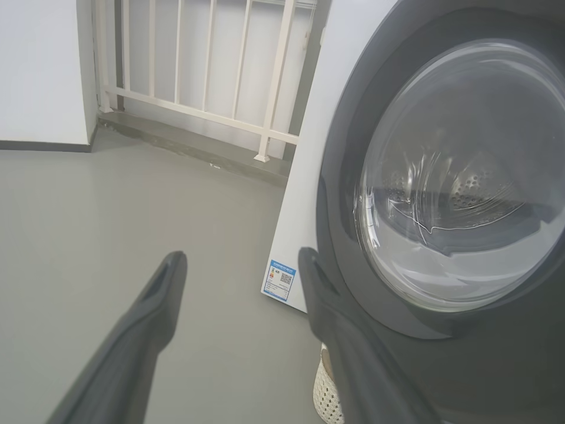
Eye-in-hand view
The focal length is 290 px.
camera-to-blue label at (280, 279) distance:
0.74 m
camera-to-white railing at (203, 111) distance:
1.66 m
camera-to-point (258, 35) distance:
1.44 m
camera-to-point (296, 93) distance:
1.50 m
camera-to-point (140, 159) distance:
1.52 m
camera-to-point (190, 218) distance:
1.09 m
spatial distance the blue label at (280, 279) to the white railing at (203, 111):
1.27 m
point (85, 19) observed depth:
1.30 m
